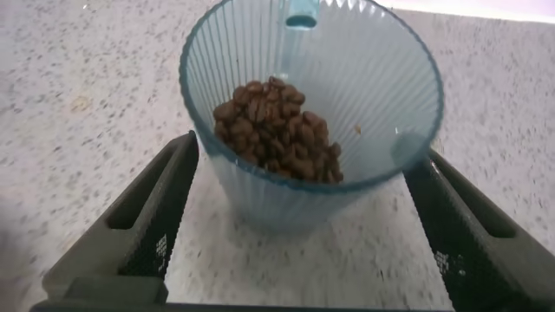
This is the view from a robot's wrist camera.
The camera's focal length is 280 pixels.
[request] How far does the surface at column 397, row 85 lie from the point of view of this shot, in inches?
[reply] 4.4in
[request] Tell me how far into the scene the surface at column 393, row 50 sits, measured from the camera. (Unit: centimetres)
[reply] 11.0cm
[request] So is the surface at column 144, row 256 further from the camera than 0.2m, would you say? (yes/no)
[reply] no
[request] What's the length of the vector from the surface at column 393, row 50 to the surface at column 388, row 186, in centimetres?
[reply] 10.6cm
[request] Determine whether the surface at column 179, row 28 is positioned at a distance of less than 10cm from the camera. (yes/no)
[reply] no
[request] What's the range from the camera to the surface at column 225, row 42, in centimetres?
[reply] 11.7cm
